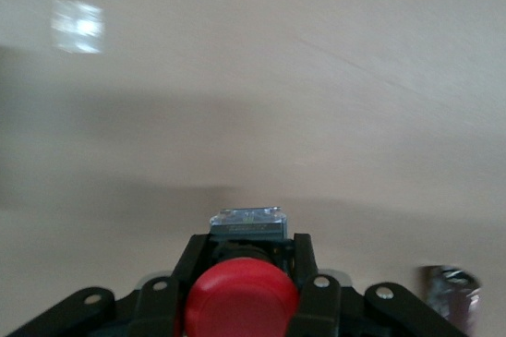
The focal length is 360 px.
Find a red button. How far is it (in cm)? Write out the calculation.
Location: (243, 297)
Edges: (188, 297), (298, 297)
Size in pixels = 298 - 188 = 110 px
True size ≈ 3.5 cm
Depth = focal length * true size / size in pixels = 360 * 3.5 / 110 = 11.5 cm
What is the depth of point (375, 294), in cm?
10.8
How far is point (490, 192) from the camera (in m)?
0.249
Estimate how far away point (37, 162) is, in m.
0.239
